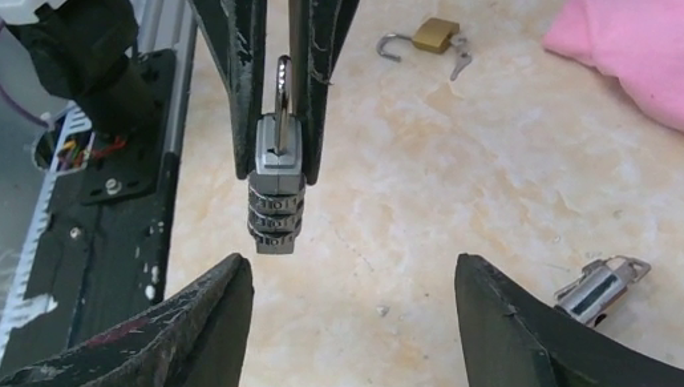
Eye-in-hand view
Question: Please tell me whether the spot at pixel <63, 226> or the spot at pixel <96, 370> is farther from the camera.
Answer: The spot at pixel <63, 226>

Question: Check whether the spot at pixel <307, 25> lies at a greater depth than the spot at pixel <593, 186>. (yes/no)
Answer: No

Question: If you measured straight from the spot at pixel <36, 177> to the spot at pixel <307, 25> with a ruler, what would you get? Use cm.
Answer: 50.5 centimetres

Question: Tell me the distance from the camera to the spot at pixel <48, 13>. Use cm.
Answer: 44.1 centimetres

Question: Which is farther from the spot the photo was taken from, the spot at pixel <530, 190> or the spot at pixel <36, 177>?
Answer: The spot at pixel <36, 177>

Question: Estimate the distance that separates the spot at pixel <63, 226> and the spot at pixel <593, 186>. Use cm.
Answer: 43.5 centimetres

